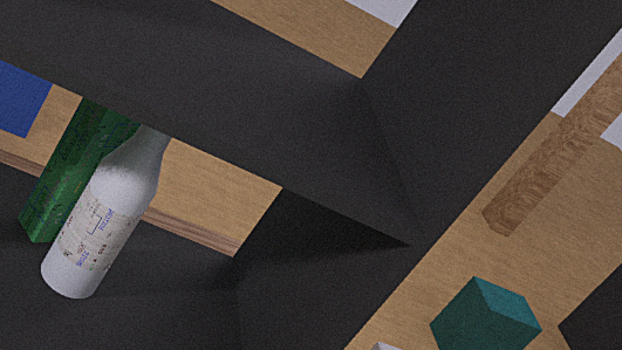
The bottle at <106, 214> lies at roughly 80 cm from the camera.
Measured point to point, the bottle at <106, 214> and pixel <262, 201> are 208 cm apart.
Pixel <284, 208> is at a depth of 100 cm.
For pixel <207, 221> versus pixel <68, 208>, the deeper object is pixel <207, 221>.
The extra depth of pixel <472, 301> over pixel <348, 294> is 193 cm.
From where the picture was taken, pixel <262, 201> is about 288 cm away.
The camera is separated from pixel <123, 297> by 90 cm.
